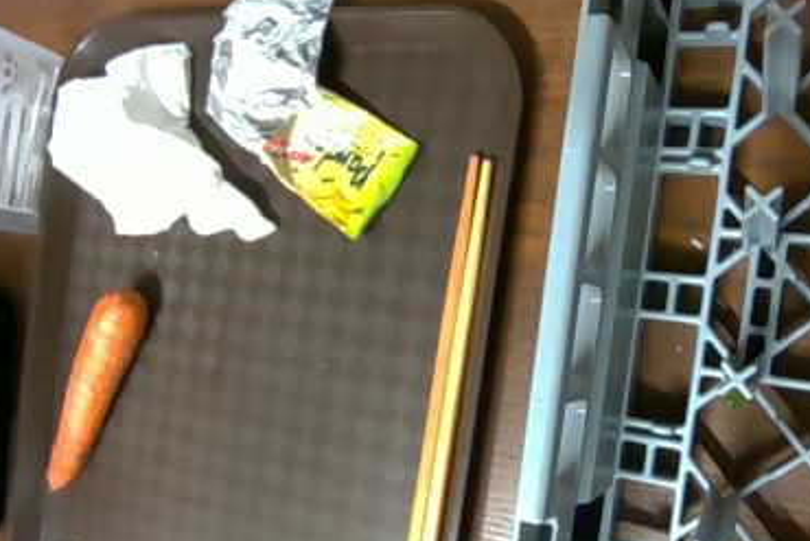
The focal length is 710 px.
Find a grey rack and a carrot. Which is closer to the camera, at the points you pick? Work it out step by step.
Grey rack: pixel (638, 305), depth: about 29.1 cm
Carrot: pixel (97, 384), depth: about 40.1 cm
Comparison: 29.1 < 40.1
Answer: grey rack
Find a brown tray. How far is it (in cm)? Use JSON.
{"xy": [276, 458], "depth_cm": 37.6}
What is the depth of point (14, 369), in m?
0.459
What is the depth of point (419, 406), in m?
0.344
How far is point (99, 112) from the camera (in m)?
0.393
